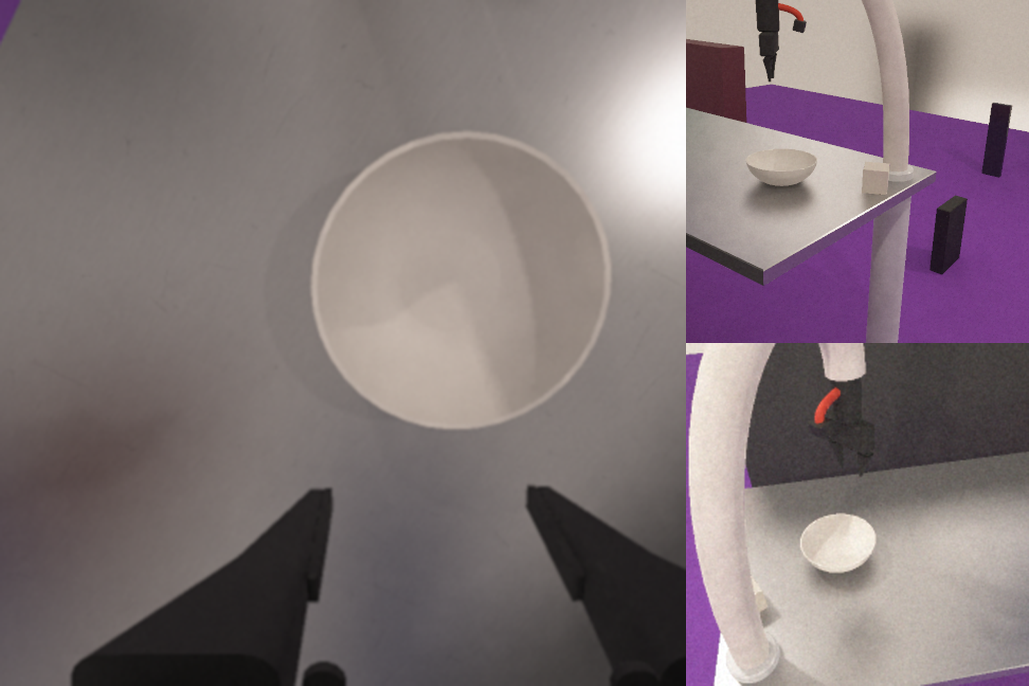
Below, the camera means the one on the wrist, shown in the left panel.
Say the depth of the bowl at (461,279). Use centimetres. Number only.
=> 31.8
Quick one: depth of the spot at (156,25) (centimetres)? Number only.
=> 30.7
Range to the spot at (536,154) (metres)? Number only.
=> 0.254
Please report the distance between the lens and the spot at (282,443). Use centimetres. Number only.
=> 35.8
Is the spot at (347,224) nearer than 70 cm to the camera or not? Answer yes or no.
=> Yes
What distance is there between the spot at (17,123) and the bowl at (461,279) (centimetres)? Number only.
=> 29.5
